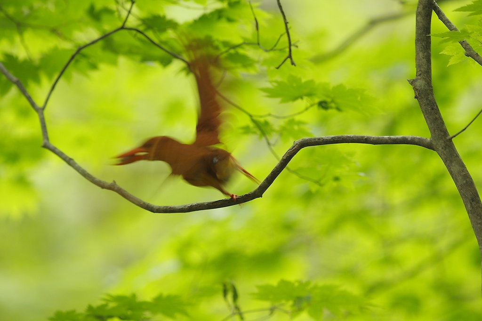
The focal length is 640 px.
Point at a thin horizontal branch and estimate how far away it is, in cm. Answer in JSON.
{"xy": [253, 193], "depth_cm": 90.0}
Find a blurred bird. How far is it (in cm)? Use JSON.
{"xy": [196, 152], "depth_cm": 95.8}
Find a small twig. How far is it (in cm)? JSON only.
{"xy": [266, 138], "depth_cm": 117.2}
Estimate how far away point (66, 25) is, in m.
1.38
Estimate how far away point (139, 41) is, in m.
1.33
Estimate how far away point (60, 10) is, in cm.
136.0
